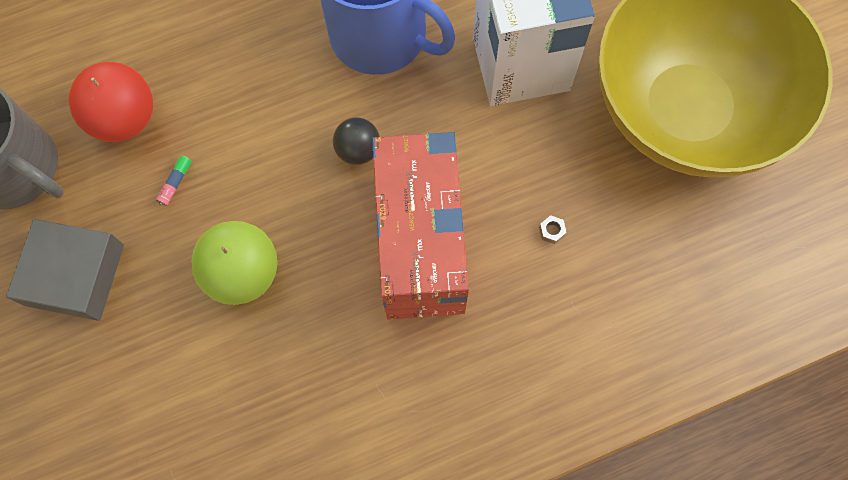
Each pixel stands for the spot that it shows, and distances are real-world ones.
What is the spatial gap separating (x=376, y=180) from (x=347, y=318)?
12.3cm

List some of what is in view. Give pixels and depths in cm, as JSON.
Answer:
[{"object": "mug", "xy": [383, 32], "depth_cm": 68.4}]

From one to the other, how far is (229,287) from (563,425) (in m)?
0.278

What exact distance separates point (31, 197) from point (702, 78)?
584mm

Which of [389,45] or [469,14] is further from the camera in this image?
[469,14]

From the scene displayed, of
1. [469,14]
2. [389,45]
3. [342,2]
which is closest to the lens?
[342,2]

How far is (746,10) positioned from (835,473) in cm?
93.6

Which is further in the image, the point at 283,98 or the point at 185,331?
the point at 283,98

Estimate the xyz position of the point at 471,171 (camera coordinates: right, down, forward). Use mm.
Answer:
(40, -58, 722)

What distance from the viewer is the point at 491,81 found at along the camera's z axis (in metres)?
0.705

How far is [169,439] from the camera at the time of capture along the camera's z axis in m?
0.659

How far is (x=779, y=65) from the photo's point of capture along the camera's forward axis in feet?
2.350

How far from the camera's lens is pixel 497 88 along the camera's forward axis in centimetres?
70.8

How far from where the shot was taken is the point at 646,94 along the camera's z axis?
736 millimetres

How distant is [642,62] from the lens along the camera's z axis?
739mm

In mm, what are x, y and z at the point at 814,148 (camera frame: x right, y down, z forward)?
(333, -78, 724)

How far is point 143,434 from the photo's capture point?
66.1 cm

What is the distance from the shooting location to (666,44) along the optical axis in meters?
0.742
